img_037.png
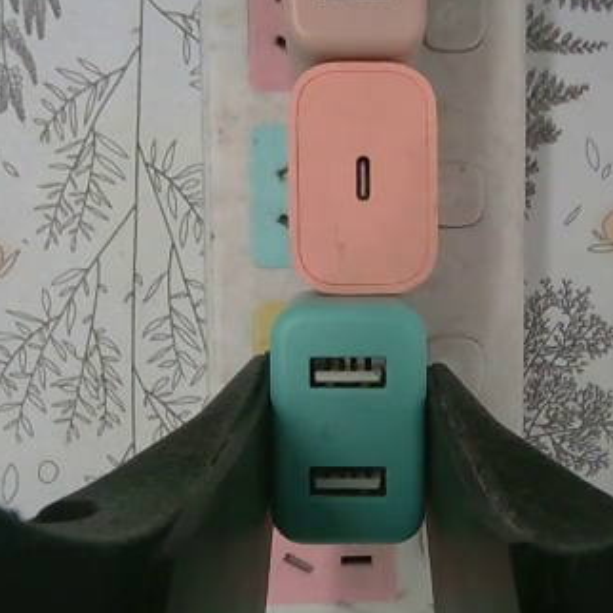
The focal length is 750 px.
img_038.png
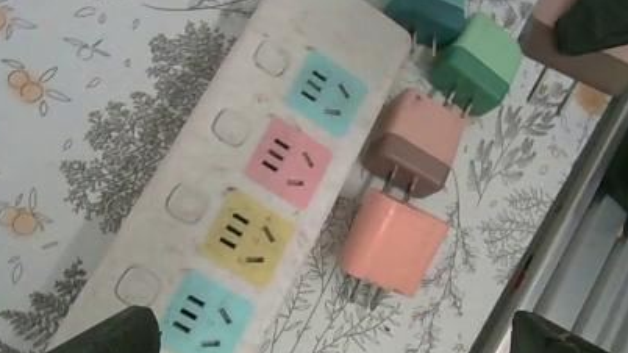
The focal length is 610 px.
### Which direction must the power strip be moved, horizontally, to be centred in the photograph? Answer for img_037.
left

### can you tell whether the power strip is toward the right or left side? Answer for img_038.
left

